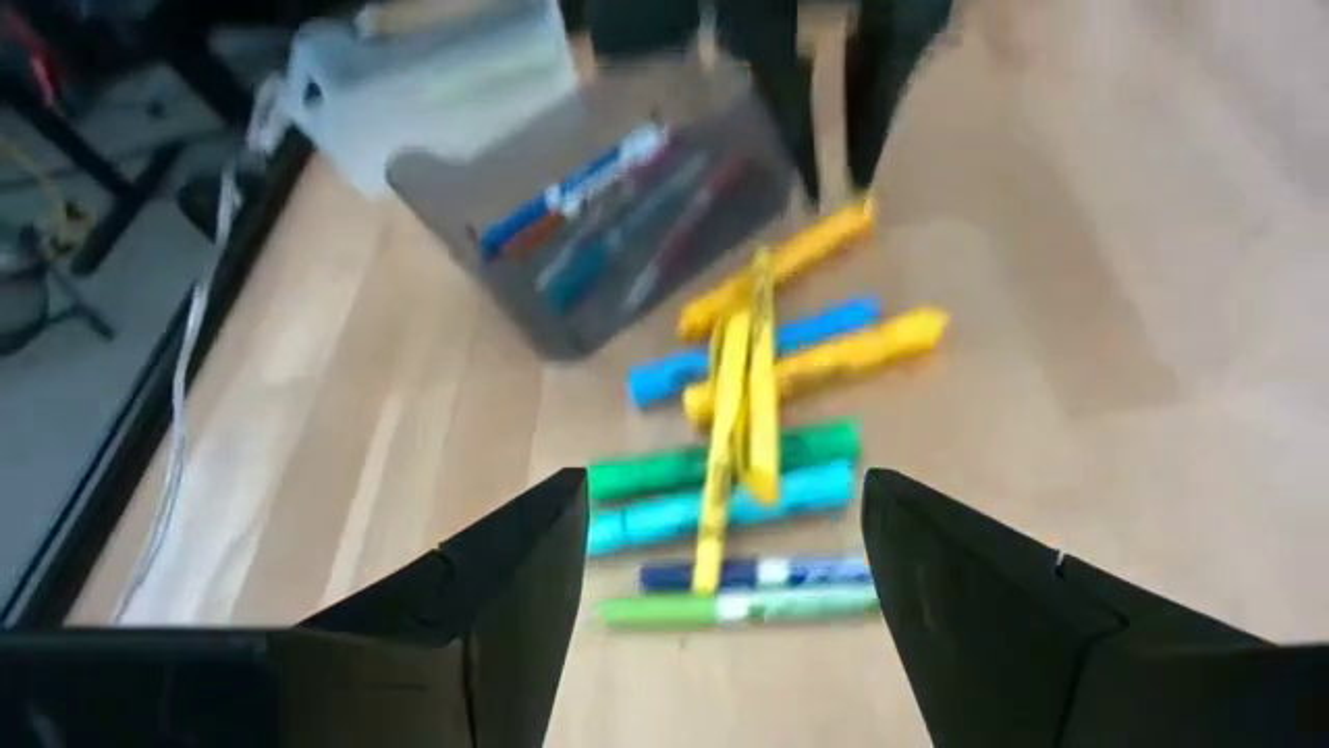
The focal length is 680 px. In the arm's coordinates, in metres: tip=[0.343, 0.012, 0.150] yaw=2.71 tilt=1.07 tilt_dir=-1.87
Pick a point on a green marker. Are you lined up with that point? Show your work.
Green marker: pixel (661, 470)
Spot straight below the gripper: (812, 730)
Gap right in the image ≈ -0.048 m
Gap up in the image ≈ 0.098 m
Image right, in the arm's axes = (cos(yaw), sin(yaw)) = (cos(2.71), sin(2.71)) = (-0.908, 0.418)
Image up, in the arm's axes = (-sin(yaw), cos(yaw)) = (-0.418, -0.908)
Move = gap right × image right + gap up × image up = -0.048 × (-0.908, 0.418) + 0.098 × (-0.418, -0.908) = (0.003, -0.109) m
Target = tip + move = (0.343, 0.012) + (0.003, -0.109) = (0.346, -0.097) m
Distance to move = √(0.003² + (-0.109)²) = 0.109 m
Lined up (within 0.02 m)? 0.109 ≥ 0.02, so no
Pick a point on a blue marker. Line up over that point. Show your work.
Blue marker: pixel (661, 377)
Spot straight below the gripper: (812, 730)
Gap right in the image ≈ -0.048 m
Gap up in the image ≈ 0.147 m
Image right, in the arm's axes = (cos(yaw), sin(yaw)) = (cos(2.71), sin(2.71)) = (-0.908, 0.418)
Image up, in the arm's axes = (-sin(yaw), cos(yaw)) = (-0.418, -0.908)
Move = gap right × image right + gap up × image up = -0.048 × (-0.908, 0.418) + 0.147 × (-0.418, -0.908) = (-0.018, -0.154) m
Target = tip + move = (0.343, 0.012) + (-0.018, -0.154) = (0.325, -0.142) m
Distance to move = √((-0.018)² + (-0.154)²) = 0.155 m
Lined up to begin with (within 0.02 m)? 0.155 ≥ 0.02, so no
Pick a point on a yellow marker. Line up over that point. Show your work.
Yellow marker: pixel (906, 335)
Spot straight below the gripper: (812, 730)
Gap right in the image ≈ 0.062 m
Gap up in the image ≈ 0.150 m
Image right, in the arm's axes = (cos(yaw), sin(yaw)) = (cos(2.71), sin(2.71)) = (-0.908, 0.418)
Image up, in the arm's axes = (-sin(yaw), cos(yaw)) = (-0.418, -0.908)
Move = gap right × image right + gap up × image up = 0.062 × (-0.908, 0.418) + 0.150 × (-0.418, -0.908) = (-0.119, -0.110) m
Target = tip + move = (0.343, 0.012) + (-0.119, -0.110) = (0.224, -0.098) m
Distance to move = √((-0.119)² + (-0.110)²) = 0.162 m
Lined up to begin with (within 0.02 m)? 0.162 ≥ 0.02, so no
